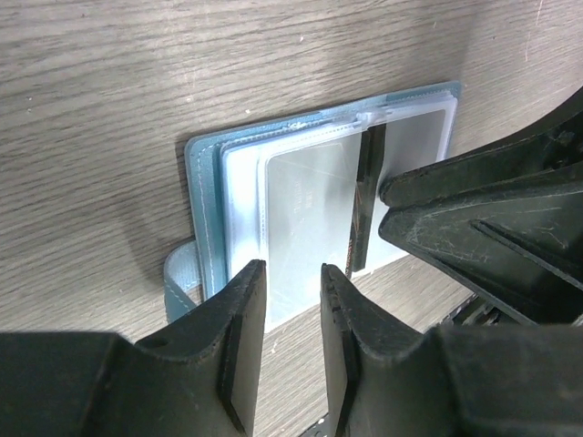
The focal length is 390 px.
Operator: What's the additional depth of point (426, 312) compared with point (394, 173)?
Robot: 14.1 centimetres.
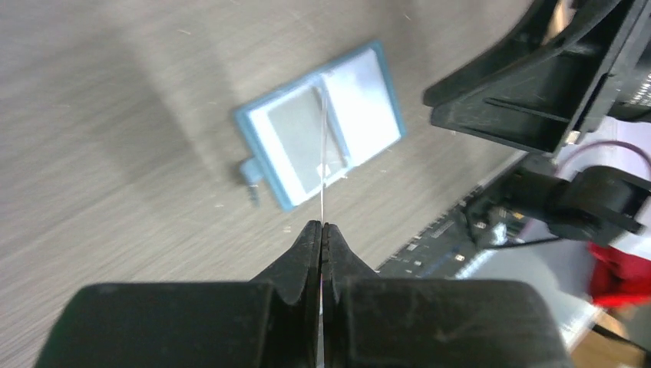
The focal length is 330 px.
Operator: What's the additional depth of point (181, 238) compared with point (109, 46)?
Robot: 5.7 centimetres.
